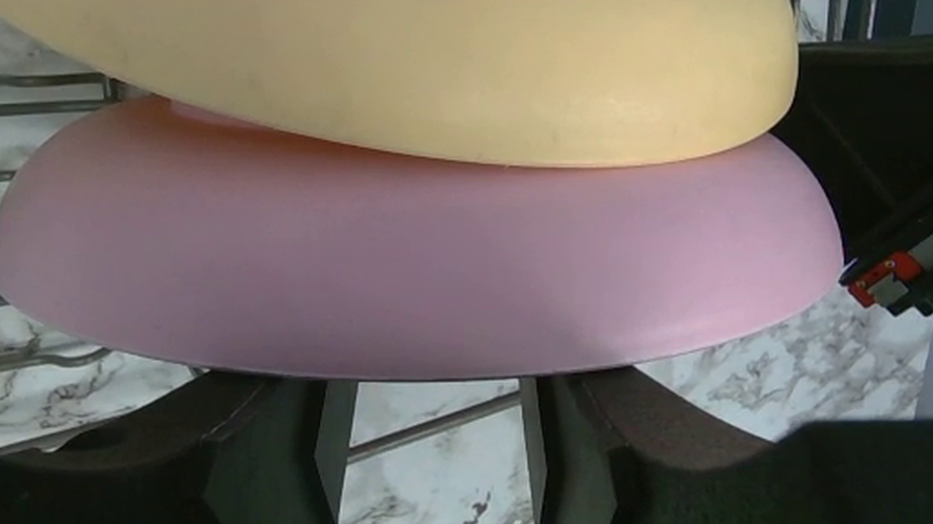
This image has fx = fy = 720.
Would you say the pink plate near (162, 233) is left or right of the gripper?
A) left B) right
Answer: A) left
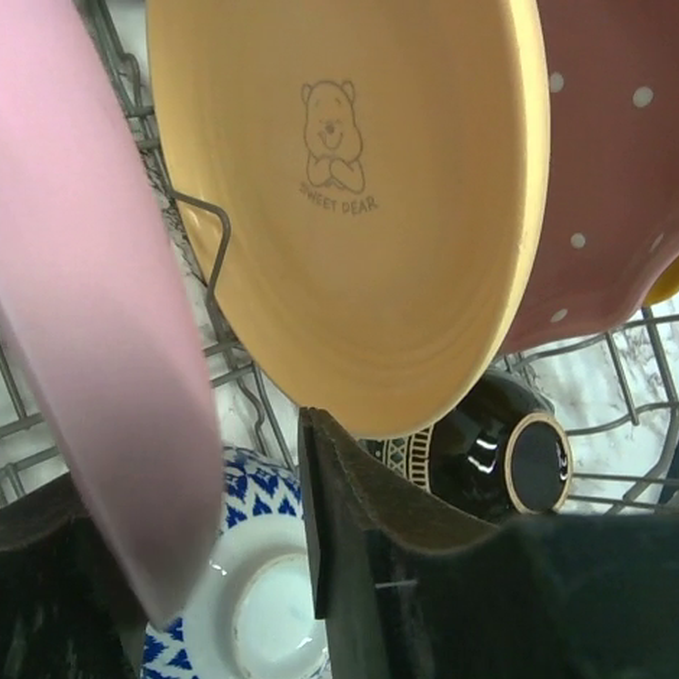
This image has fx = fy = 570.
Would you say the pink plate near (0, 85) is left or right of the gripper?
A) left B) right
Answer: A) left
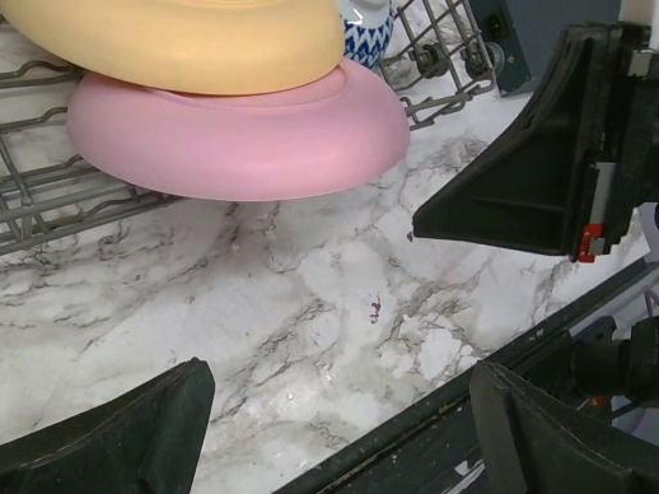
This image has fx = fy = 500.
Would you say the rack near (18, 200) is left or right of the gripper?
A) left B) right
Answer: A) left
